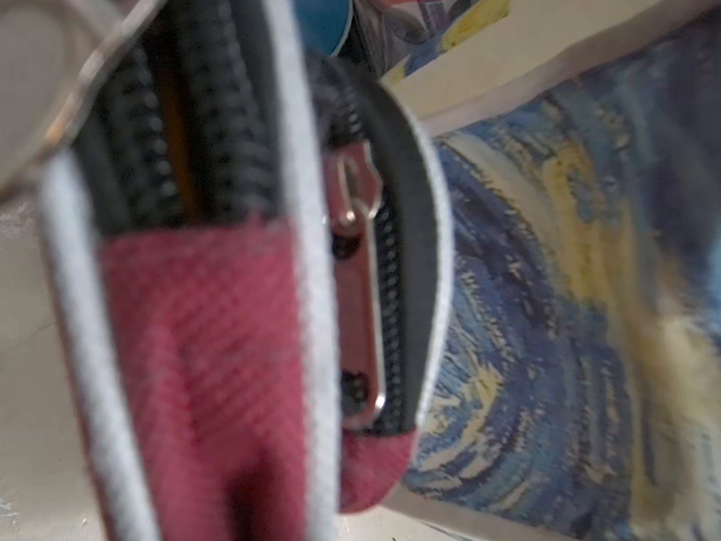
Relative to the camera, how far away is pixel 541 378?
7.45 inches

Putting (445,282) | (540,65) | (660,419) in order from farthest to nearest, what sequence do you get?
1. (540,65)
2. (660,419)
3. (445,282)

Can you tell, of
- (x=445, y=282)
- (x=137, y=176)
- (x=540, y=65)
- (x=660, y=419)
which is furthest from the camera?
(x=540, y=65)

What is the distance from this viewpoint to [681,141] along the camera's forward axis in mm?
145

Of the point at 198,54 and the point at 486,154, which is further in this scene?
the point at 486,154

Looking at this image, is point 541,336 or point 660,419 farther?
point 541,336

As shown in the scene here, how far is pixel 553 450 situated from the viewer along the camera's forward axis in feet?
0.613

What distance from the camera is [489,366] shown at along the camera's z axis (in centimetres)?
20.1

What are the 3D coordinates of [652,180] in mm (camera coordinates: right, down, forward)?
(69, -20, 152)

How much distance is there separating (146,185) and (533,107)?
157 millimetres

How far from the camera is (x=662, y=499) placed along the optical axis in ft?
0.518

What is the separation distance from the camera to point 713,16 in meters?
0.142

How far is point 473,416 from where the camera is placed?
20.5 centimetres

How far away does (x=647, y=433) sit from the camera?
160 mm

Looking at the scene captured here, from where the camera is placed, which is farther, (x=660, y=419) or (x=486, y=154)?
(x=486, y=154)

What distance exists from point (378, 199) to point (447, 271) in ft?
0.049

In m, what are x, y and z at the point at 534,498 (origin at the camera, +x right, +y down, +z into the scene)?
(0.058, 0.076, 0.189)

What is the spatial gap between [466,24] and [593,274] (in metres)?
0.120

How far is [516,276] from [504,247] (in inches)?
0.41

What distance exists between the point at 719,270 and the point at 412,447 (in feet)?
0.307

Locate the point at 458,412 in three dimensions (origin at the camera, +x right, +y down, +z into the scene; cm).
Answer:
(3.6, 5.3, 20.8)

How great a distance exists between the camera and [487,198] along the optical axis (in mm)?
197
